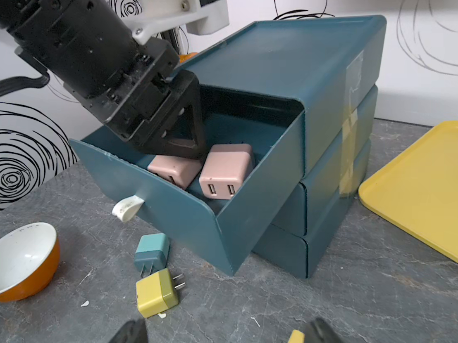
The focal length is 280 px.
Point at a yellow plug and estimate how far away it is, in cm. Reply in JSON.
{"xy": [156, 296], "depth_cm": 33.5}
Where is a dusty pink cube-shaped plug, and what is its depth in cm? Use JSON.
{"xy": [228, 162], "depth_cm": 24.3}
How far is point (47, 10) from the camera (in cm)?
15.2
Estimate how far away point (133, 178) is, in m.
0.21
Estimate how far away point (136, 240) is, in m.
0.45
